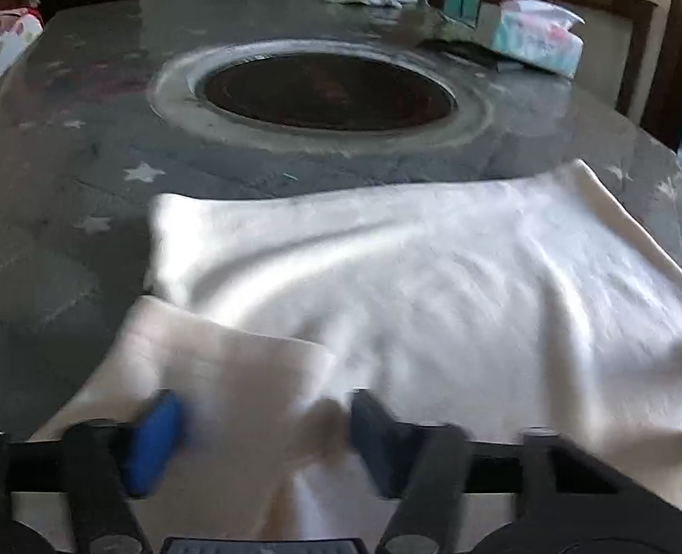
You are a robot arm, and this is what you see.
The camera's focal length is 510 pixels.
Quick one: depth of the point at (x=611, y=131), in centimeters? around 44.7 cm
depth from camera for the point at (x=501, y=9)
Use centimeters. around 52.6 cm
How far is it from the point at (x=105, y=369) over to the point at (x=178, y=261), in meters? around 0.068 m
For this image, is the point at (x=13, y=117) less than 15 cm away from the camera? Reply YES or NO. NO
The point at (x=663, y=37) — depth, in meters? around 1.655 m
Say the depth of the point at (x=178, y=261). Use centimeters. around 21.1 cm
